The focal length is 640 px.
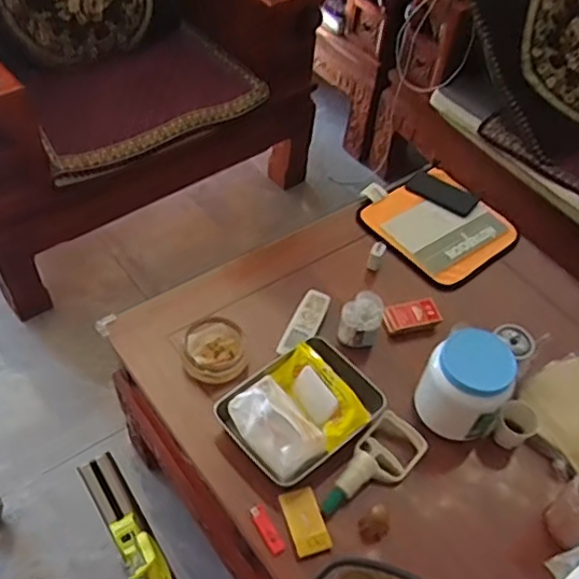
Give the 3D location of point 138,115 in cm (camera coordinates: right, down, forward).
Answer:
(-40.0, -45.9, 173.8)

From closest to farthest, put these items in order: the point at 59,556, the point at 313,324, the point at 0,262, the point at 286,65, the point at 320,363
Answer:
the point at 320,363 → the point at 313,324 → the point at 59,556 → the point at 0,262 → the point at 286,65

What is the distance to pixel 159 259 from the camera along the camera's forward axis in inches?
92.61

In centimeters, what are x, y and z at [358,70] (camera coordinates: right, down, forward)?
(24.2, -75.9, 227.1)

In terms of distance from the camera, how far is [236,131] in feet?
6.496

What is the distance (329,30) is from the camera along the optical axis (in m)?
2.274

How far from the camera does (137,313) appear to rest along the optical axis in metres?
1.289

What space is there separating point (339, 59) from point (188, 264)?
908mm

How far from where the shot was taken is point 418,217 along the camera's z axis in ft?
4.794

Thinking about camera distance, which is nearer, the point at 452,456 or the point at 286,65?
the point at 452,456

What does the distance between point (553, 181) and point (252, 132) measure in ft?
2.921

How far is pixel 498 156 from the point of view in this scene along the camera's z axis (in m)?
1.827

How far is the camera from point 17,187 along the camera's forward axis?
154.1 centimetres

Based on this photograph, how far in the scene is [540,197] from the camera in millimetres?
1722

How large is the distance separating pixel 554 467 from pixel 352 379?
0.379 meters

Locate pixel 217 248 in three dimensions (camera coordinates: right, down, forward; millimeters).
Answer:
(-268, -154, 2432)

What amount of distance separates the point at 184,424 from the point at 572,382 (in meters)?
0.700

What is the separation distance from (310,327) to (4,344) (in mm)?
1357

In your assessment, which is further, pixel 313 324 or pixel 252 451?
pixel 313 324

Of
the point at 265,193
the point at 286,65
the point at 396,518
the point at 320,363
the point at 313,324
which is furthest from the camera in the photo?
the point at 265,193

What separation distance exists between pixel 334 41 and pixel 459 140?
619 millimetres

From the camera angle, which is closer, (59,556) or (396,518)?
(396,518)

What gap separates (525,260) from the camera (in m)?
1.414
